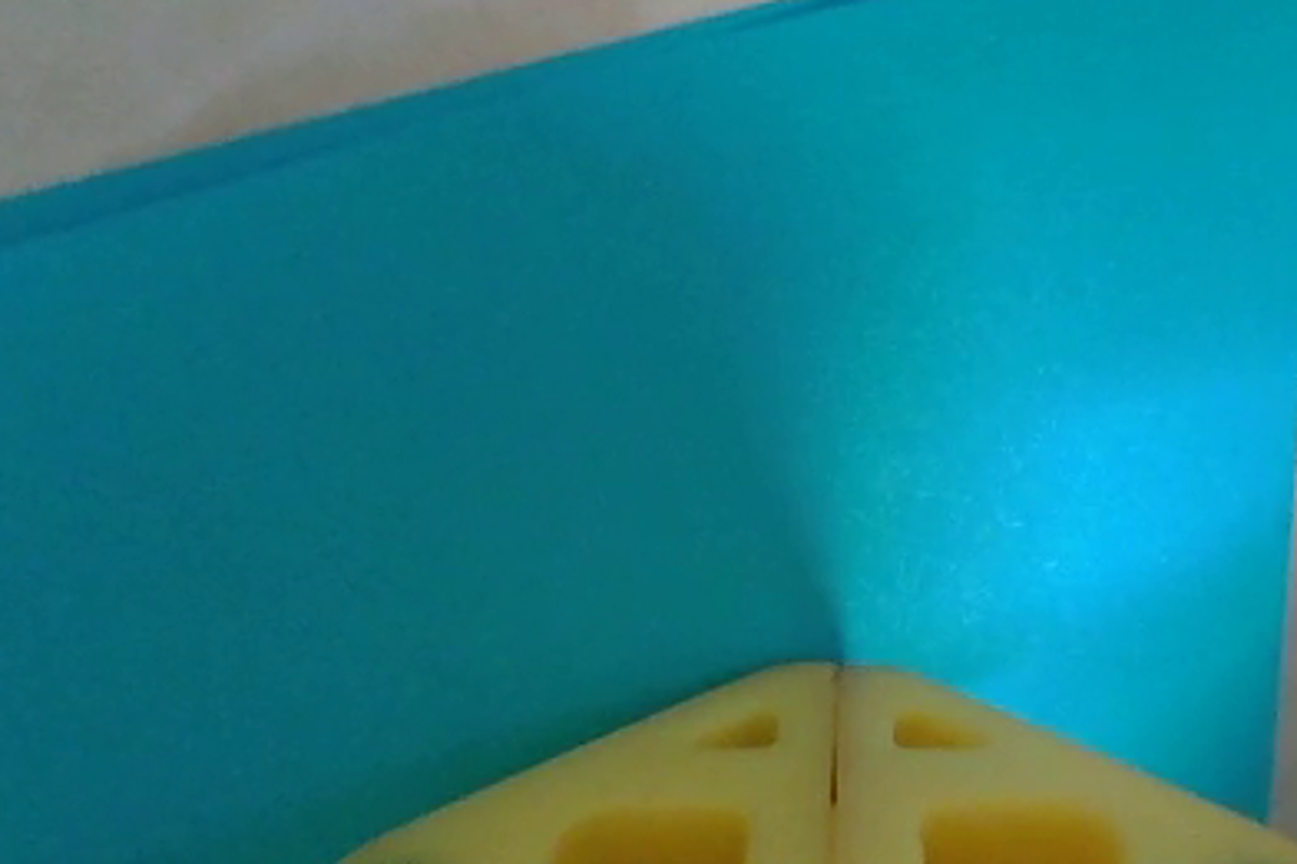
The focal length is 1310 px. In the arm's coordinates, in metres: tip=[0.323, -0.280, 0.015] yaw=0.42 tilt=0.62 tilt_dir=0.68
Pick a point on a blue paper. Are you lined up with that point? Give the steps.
Blue paper: at (613, 448)
Spot straight below the gripper: (825, 727)
Error right in the image ≈ -0.016 m
Error up in the image ≈ 0.028 m
Image right, in the arm's axes = (cos(yaw), sin(yaw)) = (cos(0.42), sin(0.42)) = (0.913, 0.408)
Image up, in the arm's axes = (-sin(yaw), cos(yaw)) = (-0.408, 0.913)
Move = error right × image right + error up × image up = -0.016 × (0.913, 0.408) + 0.028 × (-0.408, 0.913) = (-0.026, 0.019) m
Target = tip + move = (0.323, -0.280) + (-0.026, 0.019) = (0.297, -0.261) m
Distance to move = √((-0.026)² + 0.019²) = 0.032 m
Lined up (within 0.02 m)? 0.032 ≥ 0.02, so no
